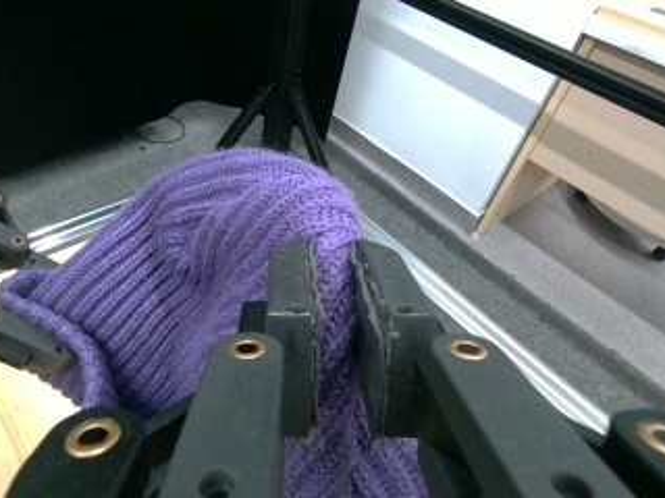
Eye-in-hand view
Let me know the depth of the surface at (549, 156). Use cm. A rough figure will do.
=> roughly 130 cm
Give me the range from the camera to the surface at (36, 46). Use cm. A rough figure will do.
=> roughly 123 cm
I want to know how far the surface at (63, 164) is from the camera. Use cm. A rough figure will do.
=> roughly 152 cm
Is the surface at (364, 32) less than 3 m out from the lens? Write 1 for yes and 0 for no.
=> 1
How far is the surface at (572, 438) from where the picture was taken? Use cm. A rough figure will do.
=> roughly 5 cm
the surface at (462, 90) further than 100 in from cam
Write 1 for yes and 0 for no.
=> 0
